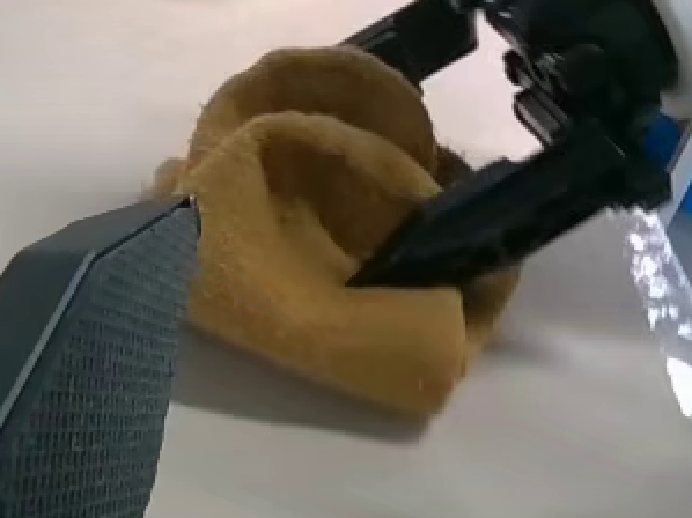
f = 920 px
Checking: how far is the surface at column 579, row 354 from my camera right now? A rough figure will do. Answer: roughly 10 inches
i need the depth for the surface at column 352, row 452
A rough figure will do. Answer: roughly 8 inches
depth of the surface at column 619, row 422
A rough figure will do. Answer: roughly 9 inches
